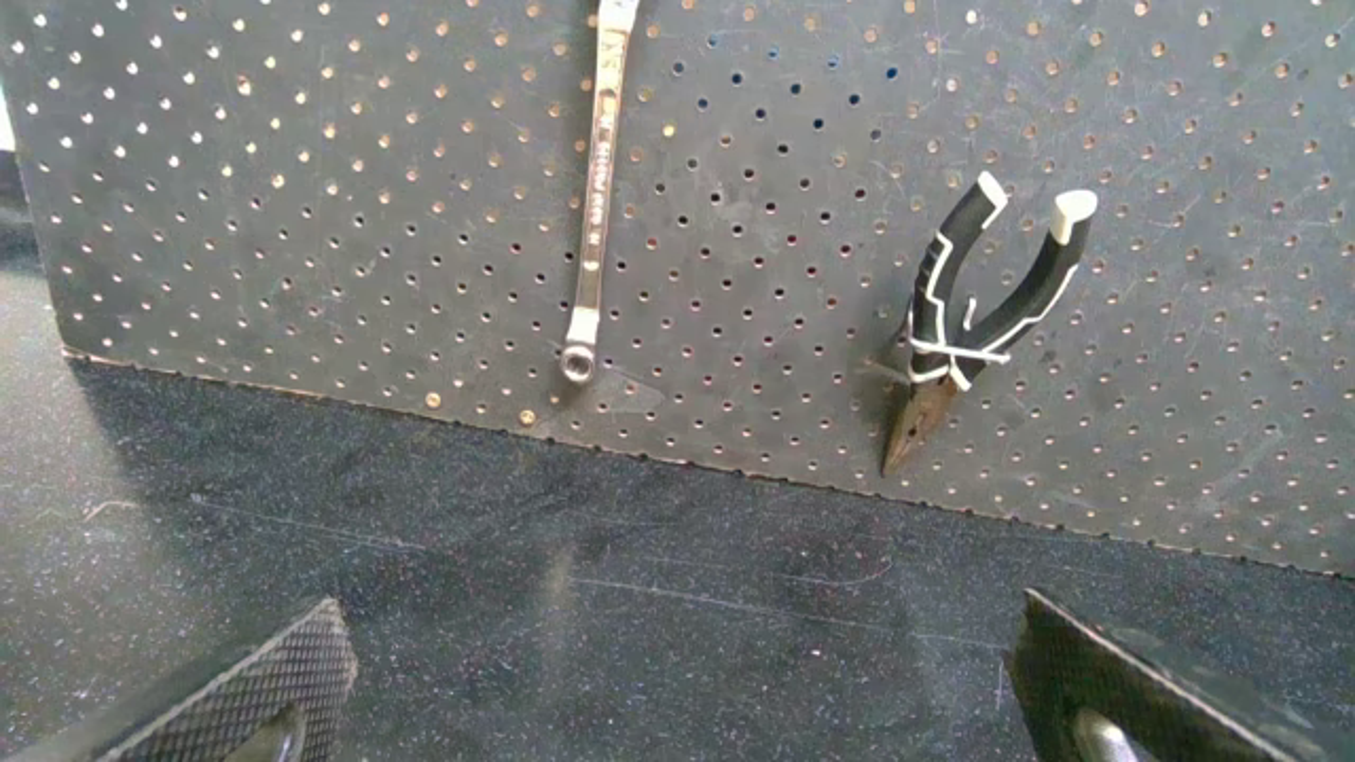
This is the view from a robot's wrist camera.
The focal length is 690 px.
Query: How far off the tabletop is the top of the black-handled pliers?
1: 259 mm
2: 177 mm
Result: 2
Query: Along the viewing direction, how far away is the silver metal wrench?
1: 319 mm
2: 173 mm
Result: 1
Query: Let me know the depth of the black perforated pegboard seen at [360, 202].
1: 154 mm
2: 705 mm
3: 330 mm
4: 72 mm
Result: 3
